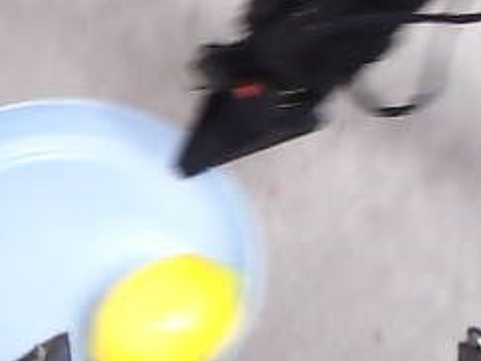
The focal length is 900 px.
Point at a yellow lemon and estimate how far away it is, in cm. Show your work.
Location: (163, 322)
Edges: (90, 358), (239, 284)
Size in pixels = √((239 - 90)² + (358 - 284)²) = 166 px
Real size ≈ 9.8 cm
Distance from the camera = focal length × real size / size in pixels = 900 × 9.8 / 166 = 53.1 cm
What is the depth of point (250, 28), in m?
0.495
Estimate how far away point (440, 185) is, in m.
0.696
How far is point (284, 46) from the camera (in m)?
0.475
